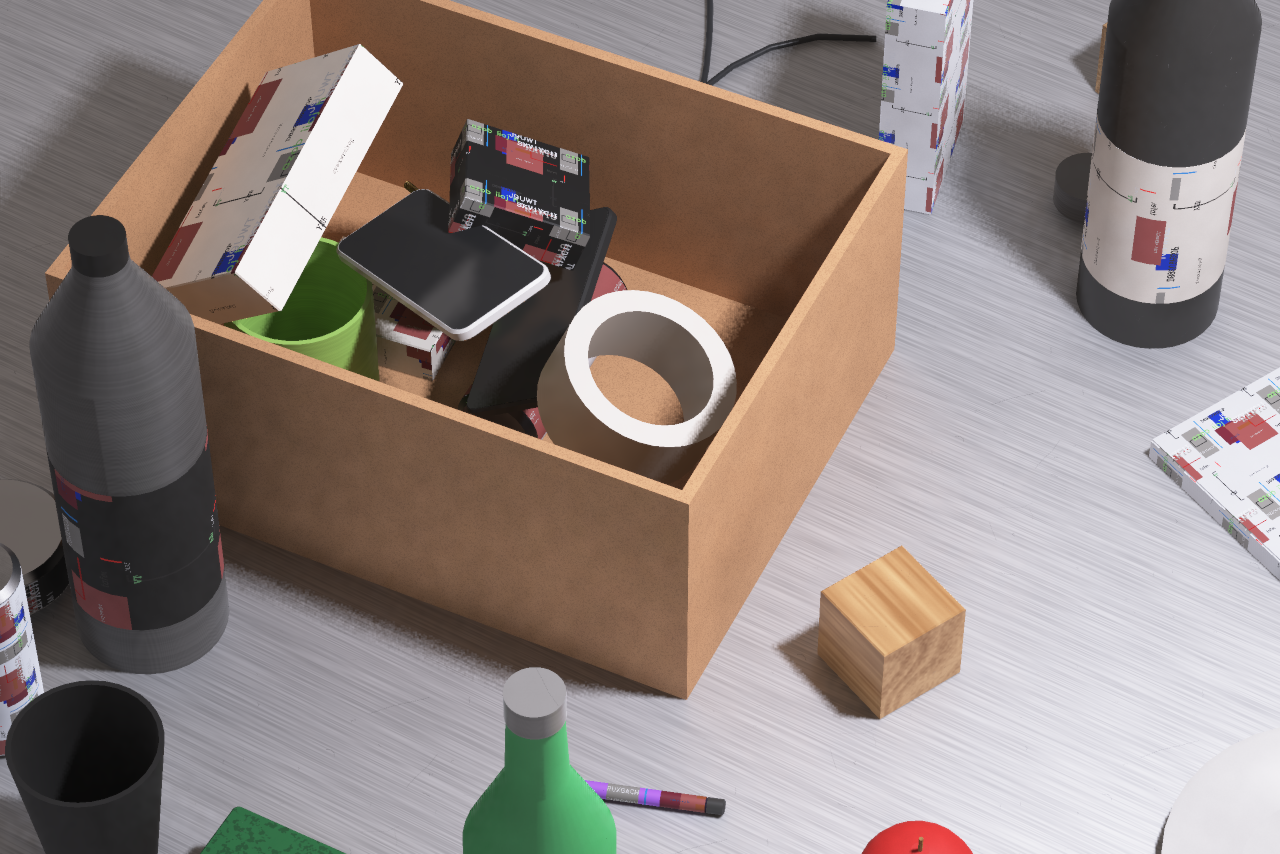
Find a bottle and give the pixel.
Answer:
(129,459)

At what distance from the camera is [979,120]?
2563 mm

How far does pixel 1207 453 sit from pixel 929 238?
24.8cm

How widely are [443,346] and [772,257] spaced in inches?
8.13

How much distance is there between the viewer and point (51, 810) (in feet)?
6.842

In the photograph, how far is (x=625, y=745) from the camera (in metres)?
2.228

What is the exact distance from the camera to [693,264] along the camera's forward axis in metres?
2.446

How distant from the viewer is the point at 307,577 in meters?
2.309

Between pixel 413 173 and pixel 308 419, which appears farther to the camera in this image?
pixel 413 173

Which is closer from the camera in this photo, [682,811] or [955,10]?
[682,811]

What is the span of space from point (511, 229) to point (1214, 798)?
0.518 meters

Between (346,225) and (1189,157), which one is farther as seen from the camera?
(346,225)

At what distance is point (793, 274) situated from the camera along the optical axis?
2.411 metres

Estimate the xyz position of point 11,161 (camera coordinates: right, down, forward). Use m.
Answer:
(-0.402, -0.170, 2.539)

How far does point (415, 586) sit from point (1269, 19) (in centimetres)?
73.5

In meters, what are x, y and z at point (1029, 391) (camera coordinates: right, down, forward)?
(0.236, -0.021, 2.406)

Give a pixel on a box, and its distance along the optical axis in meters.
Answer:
[277,185], 2.258 meters

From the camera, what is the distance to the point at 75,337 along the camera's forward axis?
2.080 metres

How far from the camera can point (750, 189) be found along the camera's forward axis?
7.792 ft
